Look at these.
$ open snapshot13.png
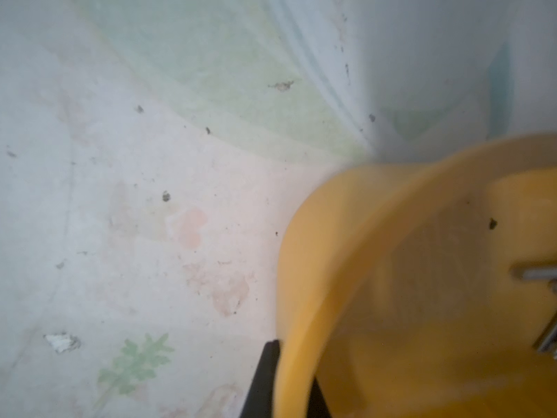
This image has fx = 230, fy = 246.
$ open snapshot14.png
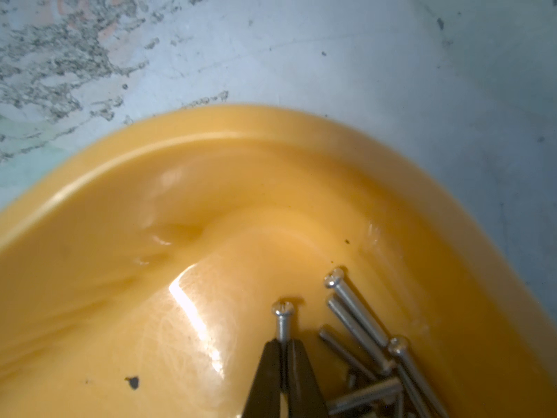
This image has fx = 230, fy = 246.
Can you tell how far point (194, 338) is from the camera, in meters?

0.10m

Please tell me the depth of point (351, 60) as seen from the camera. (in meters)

0.11m

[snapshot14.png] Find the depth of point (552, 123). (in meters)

0.10m

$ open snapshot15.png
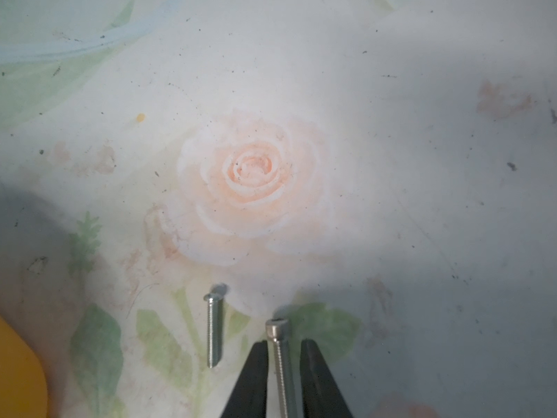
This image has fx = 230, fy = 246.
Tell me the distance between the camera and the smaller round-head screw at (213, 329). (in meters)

0.12m

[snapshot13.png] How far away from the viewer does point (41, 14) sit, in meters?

0.08m

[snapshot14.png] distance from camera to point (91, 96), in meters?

0.11m

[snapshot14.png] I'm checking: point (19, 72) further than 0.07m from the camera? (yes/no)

yes

